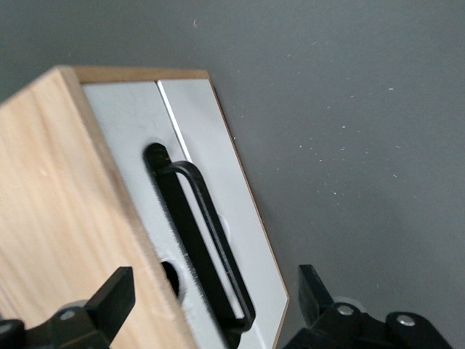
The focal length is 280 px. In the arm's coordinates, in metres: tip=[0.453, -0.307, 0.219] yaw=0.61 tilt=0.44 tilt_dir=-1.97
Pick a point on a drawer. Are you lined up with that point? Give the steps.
Drawer: at (138, 156)
Where the gripper would land: (290, 174)
Offset right in the picture: about -0.079 m
Offset up in the picture: about 0.061 m
Picture right, in the arm's axes = (cos(yaw), sin(yaw)) = (cos(0.61), sin(0.61)) = (0.820, 0.573)
Picture up, in the arm's axes = (-sin(yaw), cos(yaw)) = (-0.573, 0.820)
Move = offset right * picture right + offset up * picture up = -0.079 * (0.820, 0.573) + 0.061 * (-0.573, 0.820) = (-0.100, 0.005) m
Goal = tip + move = (0.453, -0.307) + (-0.100, 0.005) = (0.353, -0.302) m
Distance to move = sqrt((-0.100)^2 + 0.005^2) = 0.100 m
Lined up (within 0.02 m)? 0.100 >= 0.02, so no
